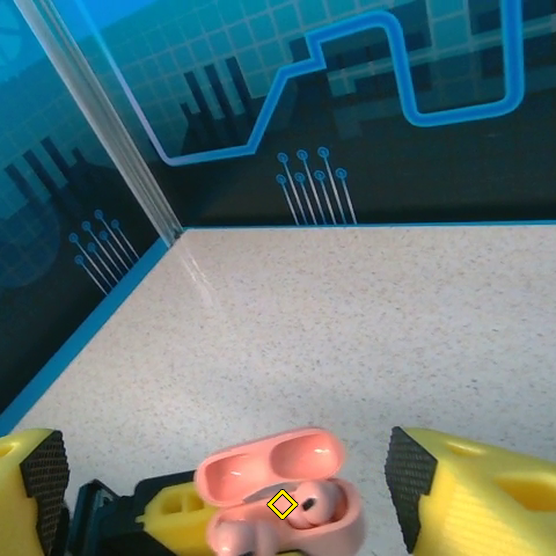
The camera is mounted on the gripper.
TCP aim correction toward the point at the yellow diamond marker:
2.2 centimetres to the right; 8.0 centimetres down
